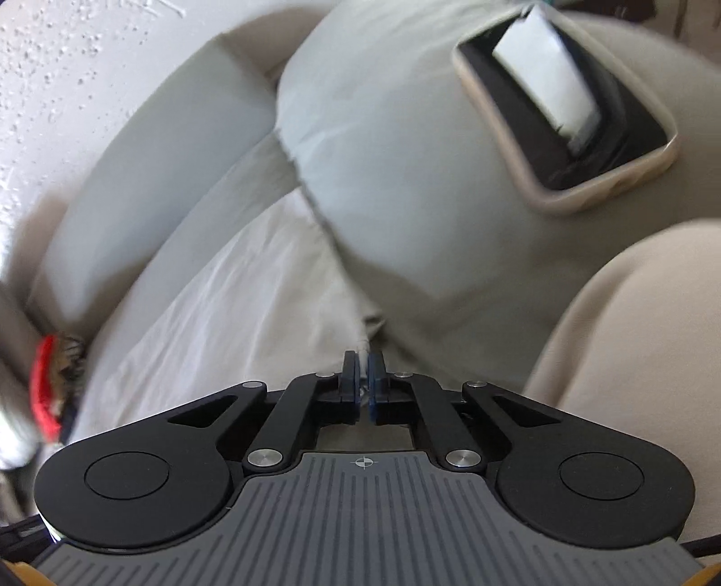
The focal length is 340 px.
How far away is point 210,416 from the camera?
0.243 feet

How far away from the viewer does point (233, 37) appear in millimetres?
504

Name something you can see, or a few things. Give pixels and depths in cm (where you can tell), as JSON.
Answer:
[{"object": "phone", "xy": [572, 117]}, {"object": "grey cushion", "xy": [405, 157], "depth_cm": 20.7}]

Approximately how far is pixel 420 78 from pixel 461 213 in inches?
4.96

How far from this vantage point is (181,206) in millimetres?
547

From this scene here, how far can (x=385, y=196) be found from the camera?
0.699 feet

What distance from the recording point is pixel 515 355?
0.14 metres

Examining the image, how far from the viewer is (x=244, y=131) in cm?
50.6

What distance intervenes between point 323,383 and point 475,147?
6.02 inches

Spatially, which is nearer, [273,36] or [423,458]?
[423,458]

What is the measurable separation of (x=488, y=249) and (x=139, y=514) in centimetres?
16.4

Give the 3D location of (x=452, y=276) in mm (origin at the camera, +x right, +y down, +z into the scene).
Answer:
(41, -5, 167)

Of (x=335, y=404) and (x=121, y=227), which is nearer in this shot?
(x=335, y=404)

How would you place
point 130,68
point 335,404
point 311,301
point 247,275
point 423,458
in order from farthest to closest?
point 130,68
point 247,275
point 311,301
point 335,404
point 423,458

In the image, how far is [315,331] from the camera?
199 millimetres

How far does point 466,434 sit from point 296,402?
0.04 metres

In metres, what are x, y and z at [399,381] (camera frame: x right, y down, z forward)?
(0.008, 0.028, 0.098)

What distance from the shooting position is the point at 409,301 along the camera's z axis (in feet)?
0.58
